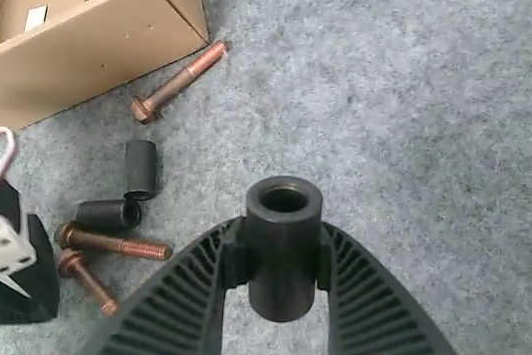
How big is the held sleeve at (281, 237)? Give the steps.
Physical span ~ 4.1 cm
Edges: (275, 321), (287, 176)
Span in pixels = sqrt((287 - 275)**2 + (321 - 176)**2) = 145 px
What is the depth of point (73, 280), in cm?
27.5
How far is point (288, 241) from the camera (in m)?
0.111
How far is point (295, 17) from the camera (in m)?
0.291
